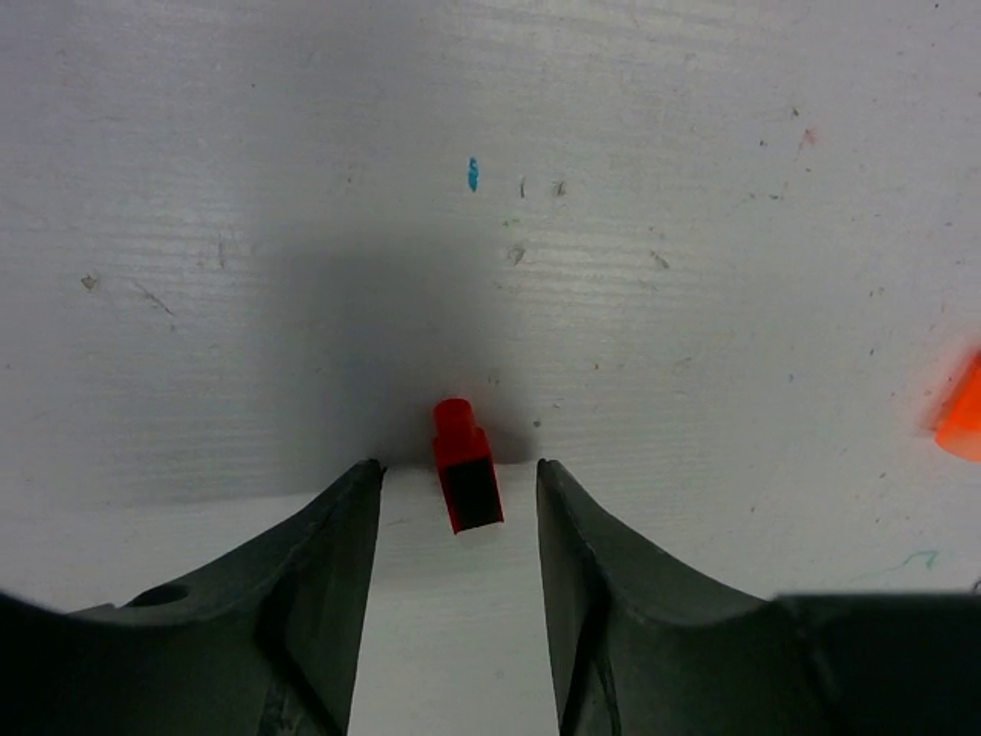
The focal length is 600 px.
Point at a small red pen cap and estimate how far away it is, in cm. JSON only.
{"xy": [465, 483], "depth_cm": 14.4}
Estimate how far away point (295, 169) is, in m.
0.113
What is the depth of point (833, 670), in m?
0.036
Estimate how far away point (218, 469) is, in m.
0.143
